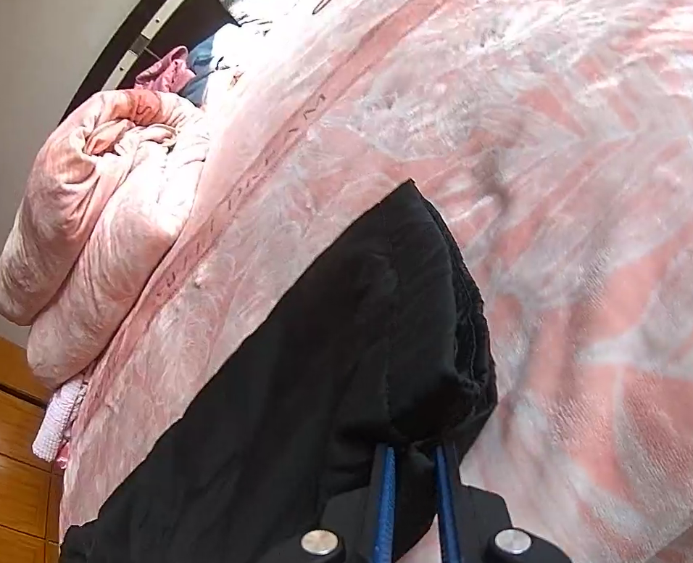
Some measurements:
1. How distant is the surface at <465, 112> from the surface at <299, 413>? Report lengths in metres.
About 0.224 m.
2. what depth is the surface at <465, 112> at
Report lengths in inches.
About 11.4 in.
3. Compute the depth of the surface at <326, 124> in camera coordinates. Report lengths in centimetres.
About 47.5 cm.
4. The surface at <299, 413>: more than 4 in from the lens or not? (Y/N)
Y.
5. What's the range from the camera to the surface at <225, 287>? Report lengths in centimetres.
About 46.5 cm.
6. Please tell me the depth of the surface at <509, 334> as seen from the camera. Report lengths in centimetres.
About 17.4 cm.
